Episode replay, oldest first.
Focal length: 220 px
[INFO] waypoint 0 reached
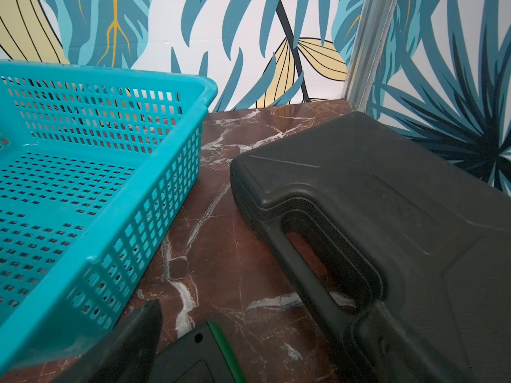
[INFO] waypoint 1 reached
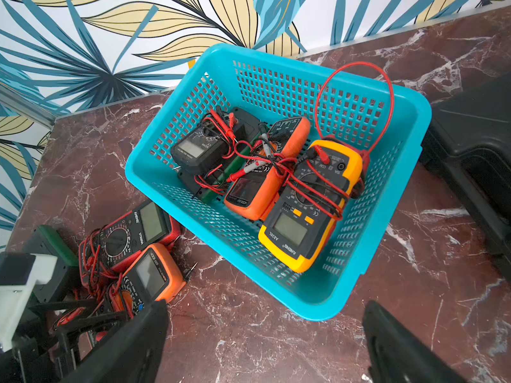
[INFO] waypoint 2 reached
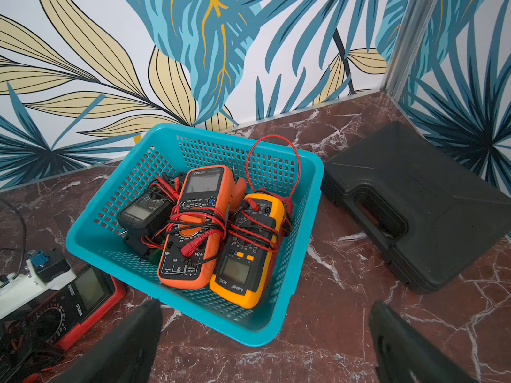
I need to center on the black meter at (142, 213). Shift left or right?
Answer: left
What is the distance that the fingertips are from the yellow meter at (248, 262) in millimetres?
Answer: 193 mm
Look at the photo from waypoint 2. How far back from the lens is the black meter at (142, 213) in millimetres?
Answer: 360 mm
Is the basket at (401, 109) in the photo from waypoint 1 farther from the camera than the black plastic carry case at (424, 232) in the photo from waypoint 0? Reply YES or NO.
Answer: YES
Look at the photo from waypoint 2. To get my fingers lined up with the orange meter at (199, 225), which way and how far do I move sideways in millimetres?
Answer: 86 mm left
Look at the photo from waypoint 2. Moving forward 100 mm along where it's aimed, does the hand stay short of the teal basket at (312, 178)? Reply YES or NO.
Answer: YES
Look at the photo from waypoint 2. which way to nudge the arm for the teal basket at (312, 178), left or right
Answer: right
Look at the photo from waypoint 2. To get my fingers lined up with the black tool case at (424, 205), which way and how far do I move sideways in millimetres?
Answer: 244 mm right
